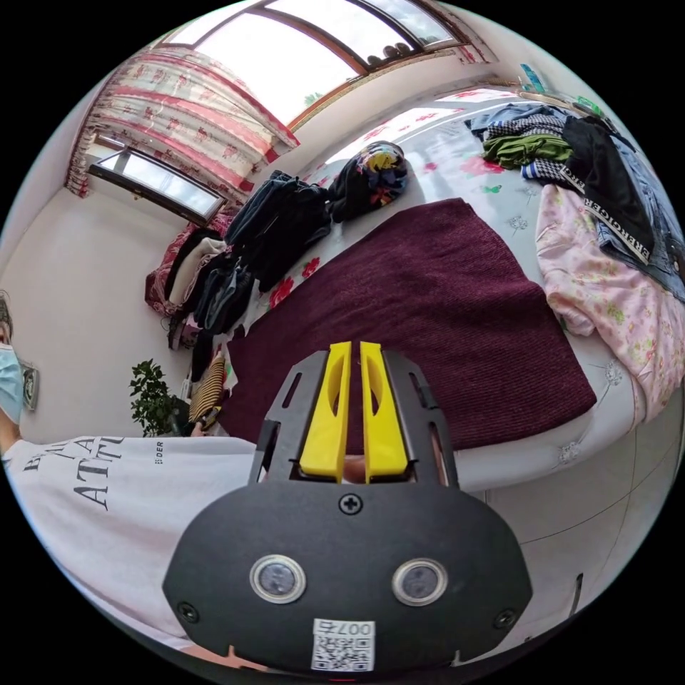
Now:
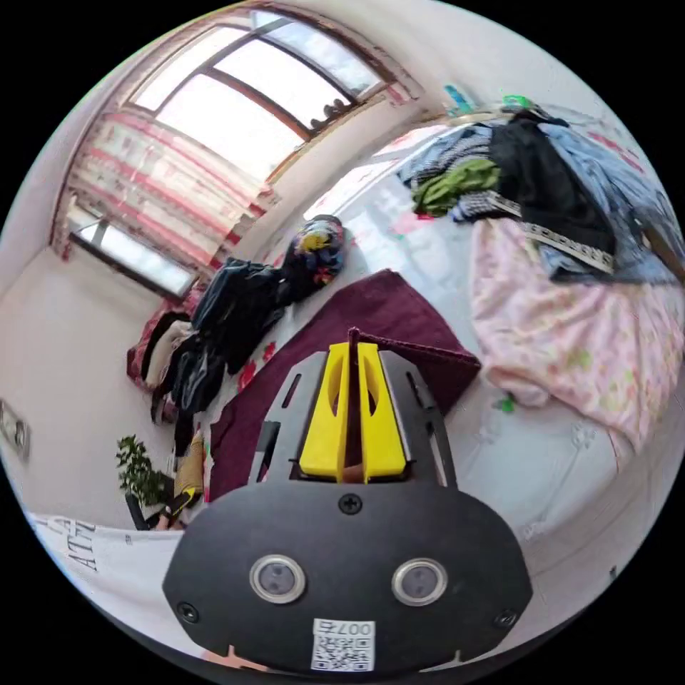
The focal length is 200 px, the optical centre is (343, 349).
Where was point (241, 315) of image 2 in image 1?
[285, 227]
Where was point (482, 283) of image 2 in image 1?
[547, 232]
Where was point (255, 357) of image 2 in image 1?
[292, 273]
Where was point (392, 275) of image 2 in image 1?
[463, 204]
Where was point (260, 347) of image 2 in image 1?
[300, 264]
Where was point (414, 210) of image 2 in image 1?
[484, 157]
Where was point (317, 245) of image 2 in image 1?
[383, 165]
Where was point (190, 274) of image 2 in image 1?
[218, 197]
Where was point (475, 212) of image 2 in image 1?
[545, 176]
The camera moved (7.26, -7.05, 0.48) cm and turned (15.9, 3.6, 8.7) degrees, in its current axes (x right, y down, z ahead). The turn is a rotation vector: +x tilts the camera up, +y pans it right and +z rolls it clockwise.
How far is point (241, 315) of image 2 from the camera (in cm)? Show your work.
Match in image 1: (285, 227)
Lens distortion: too large to triangulate
Estimated depth ~ 59.2 cm
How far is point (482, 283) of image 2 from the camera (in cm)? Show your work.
Match in image 1: (547, 232)
Lens distortion: too large to triangulate
Estimated depth ~ 22.8 cm
